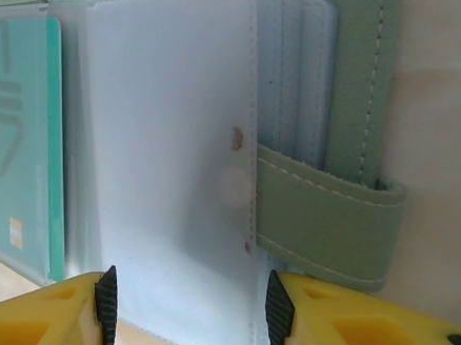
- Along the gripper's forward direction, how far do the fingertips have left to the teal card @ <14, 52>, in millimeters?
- Looks like 66 mm.
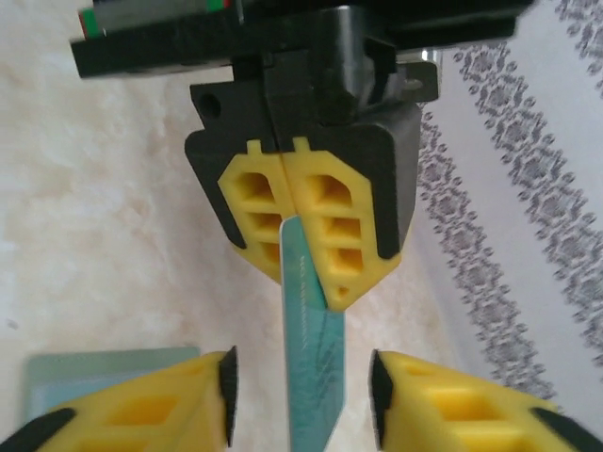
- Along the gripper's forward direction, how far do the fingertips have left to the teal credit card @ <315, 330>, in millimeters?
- Looks like 16 mm.
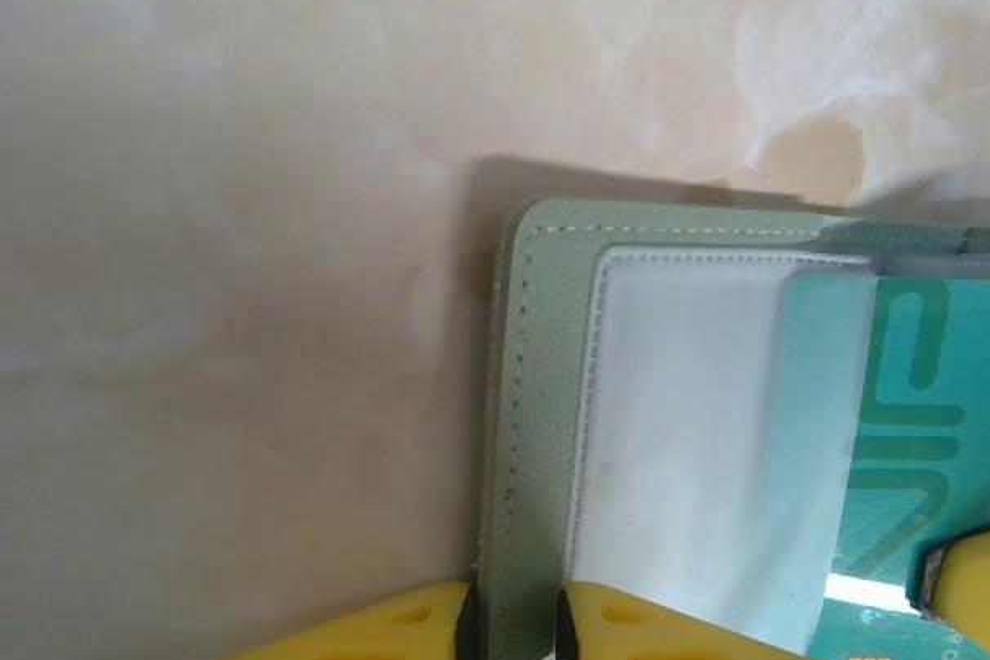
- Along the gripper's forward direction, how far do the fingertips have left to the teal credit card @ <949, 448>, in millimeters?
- Looks like 21 mm.
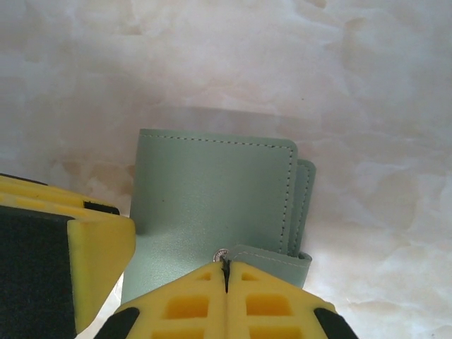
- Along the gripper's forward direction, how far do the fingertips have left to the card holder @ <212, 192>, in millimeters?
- Looks like 33 mm.
